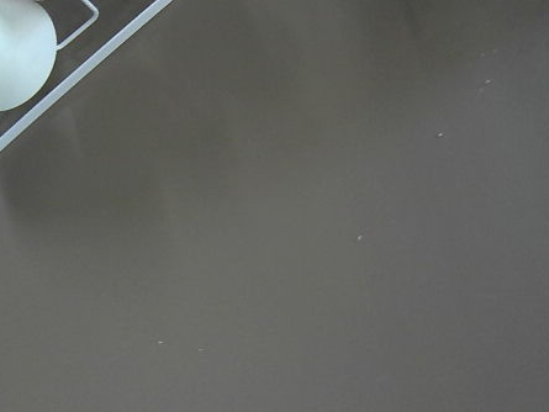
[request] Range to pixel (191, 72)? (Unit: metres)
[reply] Looking through the camera, pixel (191, 72) is about 0.426 metres away.
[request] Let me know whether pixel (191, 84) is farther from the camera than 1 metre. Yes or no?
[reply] no
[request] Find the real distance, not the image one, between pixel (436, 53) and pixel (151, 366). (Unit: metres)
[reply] Pixel (436, 53) and pixel (151, 366) sit about 0.306 metres from each other.
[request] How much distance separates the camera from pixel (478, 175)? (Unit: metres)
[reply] Pixel (478, 175) lies at roughly 0.410 metres from the camera.
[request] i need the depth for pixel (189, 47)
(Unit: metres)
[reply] The distance between the lens and pixel (189, 47) is 0.426 metres.
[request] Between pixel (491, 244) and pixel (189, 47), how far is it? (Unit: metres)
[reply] Measured in 3D, the distance from pixel (189, 47) to pixel (491, 244) is 0.259 metres.
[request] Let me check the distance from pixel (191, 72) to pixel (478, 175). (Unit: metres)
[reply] Measured in 3D, the distance from pixel (191, 72) to pixel (478, 175) is 0.219 metres.
